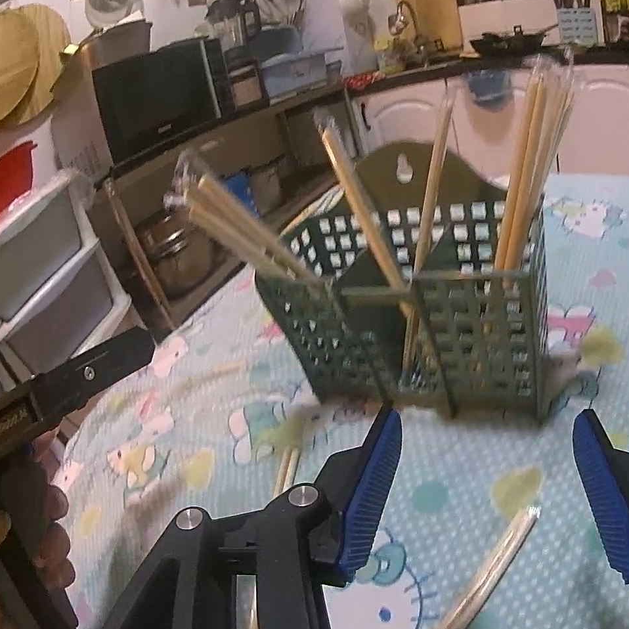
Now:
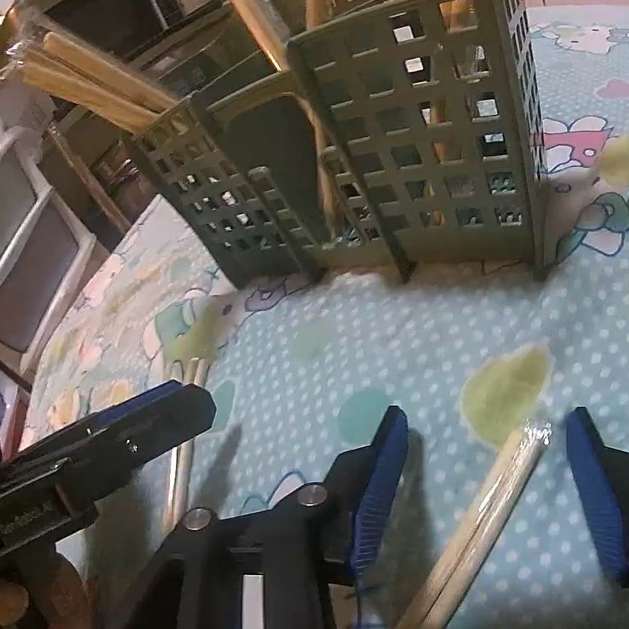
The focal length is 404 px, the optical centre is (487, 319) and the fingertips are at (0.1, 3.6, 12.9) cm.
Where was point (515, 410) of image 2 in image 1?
[522, 499]
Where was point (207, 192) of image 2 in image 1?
[321, 337]
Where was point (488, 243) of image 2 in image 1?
[509, 401]
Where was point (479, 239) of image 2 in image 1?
[504, 398]
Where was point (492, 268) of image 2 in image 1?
[510, 414]
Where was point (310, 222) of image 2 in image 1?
[393, 370]
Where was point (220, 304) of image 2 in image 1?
[309, 413]
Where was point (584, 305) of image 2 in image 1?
[564, 443]
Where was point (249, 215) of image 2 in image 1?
[351, 359]
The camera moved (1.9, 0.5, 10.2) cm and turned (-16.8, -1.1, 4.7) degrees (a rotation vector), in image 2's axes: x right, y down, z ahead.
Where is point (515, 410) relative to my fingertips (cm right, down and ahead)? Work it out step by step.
In image 1: (522, 499)
Lens distortion: too large to triangulate
Depth ≈ 12.3 cm
Right of the camera = (x - centre x) · depth / focal length = (515 - 487) · 12.3 / 404 = 0.9 cm
Down from the camera = (y - centre y) · depth / focal length = (410 - 319) · 12.3 / 404 = 2.8 cm
Offset = (right, down, depth) - fingertips = (0.9, 2.8, 12.3) - (0.1, 3.6, 12.9) = (0.8, -0.8, -0.6) cm
Between the fingers? yes
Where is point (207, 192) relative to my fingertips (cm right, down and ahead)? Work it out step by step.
In image 1: (321, 337)
Lens distortion: too large to triangulate
Depth ≈ 14.1 cm
Right of the camera ≈ -12.4 cm
Down from the camera ≈ -5.7 cm
Offset = (right, down, depth) - fingertips = (-12.4, -5.7, 14.1) - (0.1, 3.6, 12.9) = (-12.5, -9.3, 1.2) cm
Between the fingers? no
